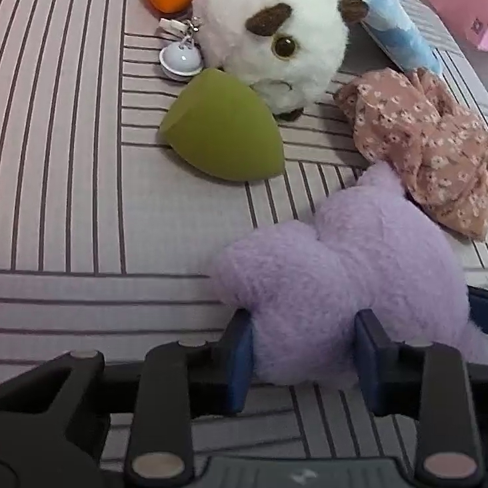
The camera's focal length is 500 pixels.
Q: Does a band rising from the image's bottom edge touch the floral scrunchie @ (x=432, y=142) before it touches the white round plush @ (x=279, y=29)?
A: yes
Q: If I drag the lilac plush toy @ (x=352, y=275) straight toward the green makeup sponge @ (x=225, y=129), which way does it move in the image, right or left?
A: left
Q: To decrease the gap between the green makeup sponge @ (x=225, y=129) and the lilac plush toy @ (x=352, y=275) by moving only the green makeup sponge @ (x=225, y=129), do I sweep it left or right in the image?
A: right
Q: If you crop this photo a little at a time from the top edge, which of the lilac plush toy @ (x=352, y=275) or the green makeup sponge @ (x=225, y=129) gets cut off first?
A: the green makeup sponge
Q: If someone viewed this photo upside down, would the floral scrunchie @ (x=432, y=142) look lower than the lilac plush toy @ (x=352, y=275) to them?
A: yes
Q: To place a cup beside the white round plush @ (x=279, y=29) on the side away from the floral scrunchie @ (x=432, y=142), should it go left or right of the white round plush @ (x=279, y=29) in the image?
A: left
